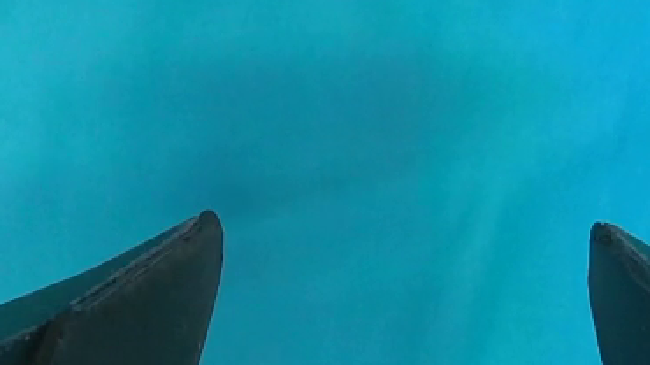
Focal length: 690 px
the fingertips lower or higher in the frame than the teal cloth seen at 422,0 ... lower
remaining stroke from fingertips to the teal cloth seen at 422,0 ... 129 mm
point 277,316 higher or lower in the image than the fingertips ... lower
